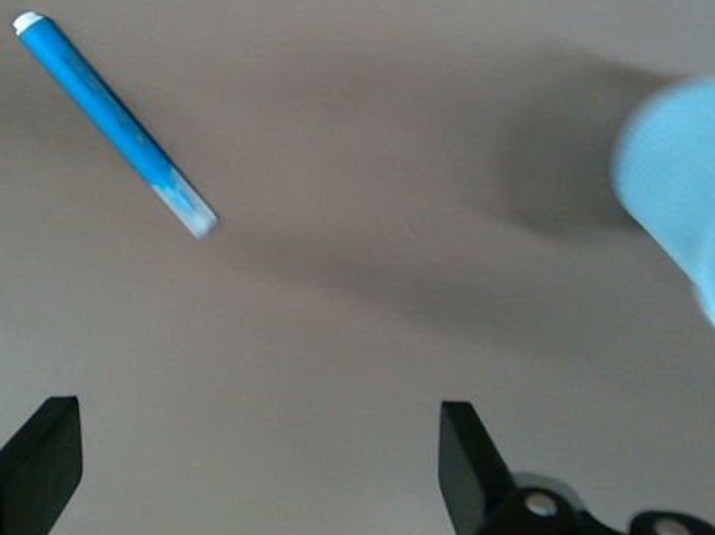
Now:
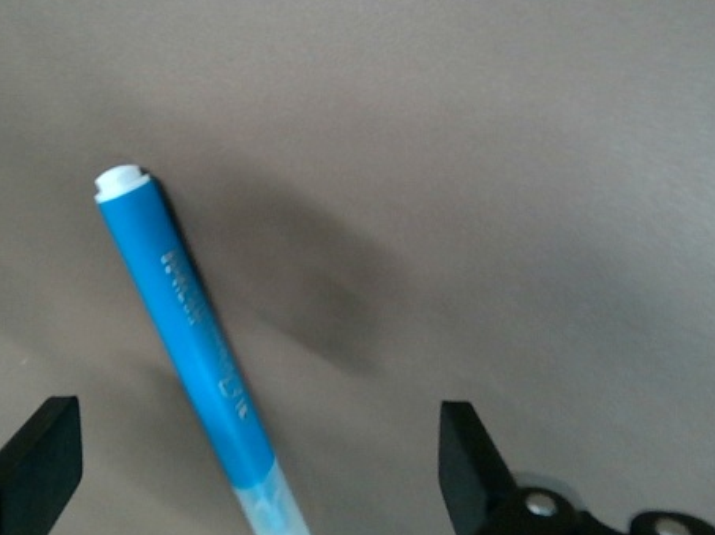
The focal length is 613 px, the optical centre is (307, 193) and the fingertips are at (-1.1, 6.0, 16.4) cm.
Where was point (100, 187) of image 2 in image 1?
[16, 26]
